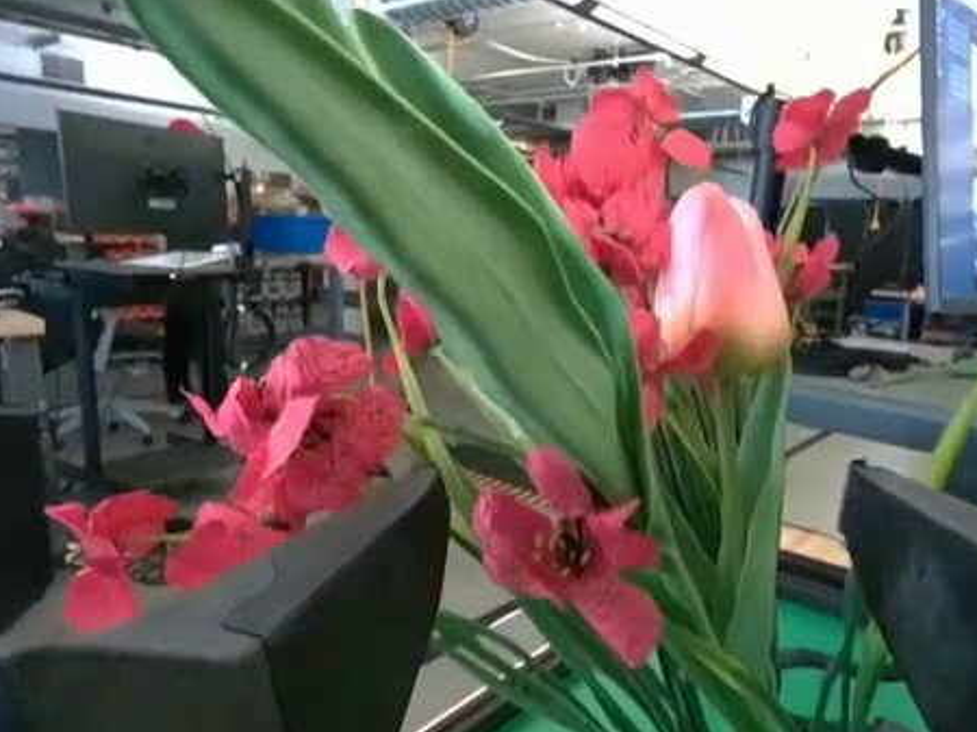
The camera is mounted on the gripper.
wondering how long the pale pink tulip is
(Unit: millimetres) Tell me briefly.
Measured end to end, the pale pink tulip is approximately 42 millimetres.
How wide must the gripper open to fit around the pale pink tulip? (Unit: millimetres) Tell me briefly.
The pale pink tulip has a width of 27 millimetres.
